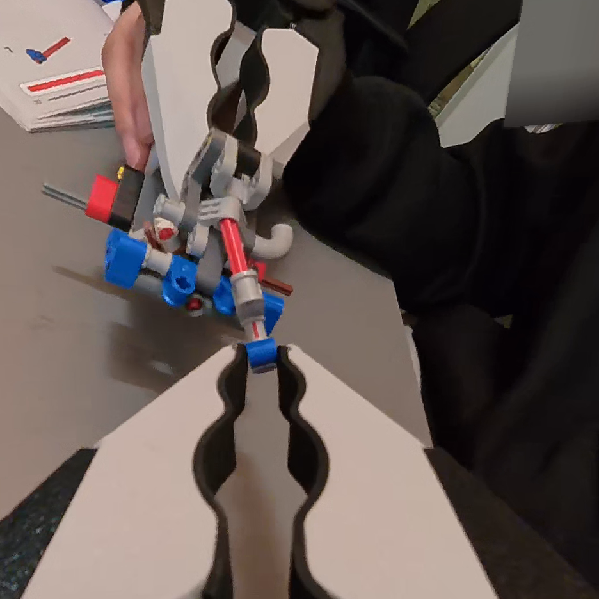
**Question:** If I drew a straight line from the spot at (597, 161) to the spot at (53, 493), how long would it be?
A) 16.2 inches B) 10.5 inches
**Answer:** A)

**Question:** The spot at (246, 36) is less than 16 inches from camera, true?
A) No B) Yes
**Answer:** B)

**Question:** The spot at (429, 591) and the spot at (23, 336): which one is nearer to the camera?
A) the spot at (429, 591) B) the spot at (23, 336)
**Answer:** A)

